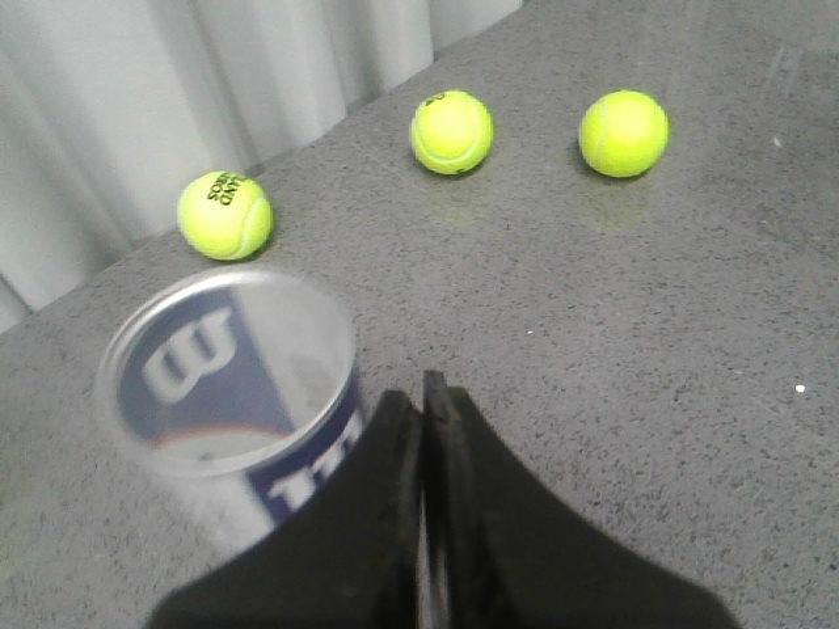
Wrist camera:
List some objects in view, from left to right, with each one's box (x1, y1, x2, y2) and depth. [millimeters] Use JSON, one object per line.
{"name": "yellow tennis ball", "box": [177, 170, 273, 261], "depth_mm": 476}
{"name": "yellow tennis ball", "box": [410, 90, 493, 174], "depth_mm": 515}
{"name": "yellow tennis ball", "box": [578, 90, 669, 177], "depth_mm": 492}

